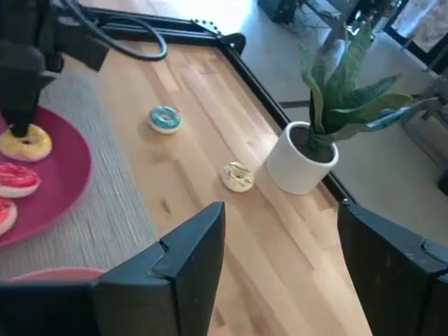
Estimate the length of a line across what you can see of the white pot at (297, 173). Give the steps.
Physical size: about 8.9 cm
Edge pixels: (277, 142), (322, 178)
Size in pixels = sqrt((322 - 277)^2 + (178 - 142)^2) = 58 px
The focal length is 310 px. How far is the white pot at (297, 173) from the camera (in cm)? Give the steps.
Distance from the camera = focal length * physical size / size in pixels = 310 * 8.9 / 58 = 47.6 cm
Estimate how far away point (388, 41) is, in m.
3.90
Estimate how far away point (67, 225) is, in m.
0.31
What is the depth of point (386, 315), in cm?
7.8
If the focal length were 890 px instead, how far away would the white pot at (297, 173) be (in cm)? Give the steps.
Distance from the camera = focal length * physical size / size in pixels = 890 * 8.9 / 58 = 136.6 cm
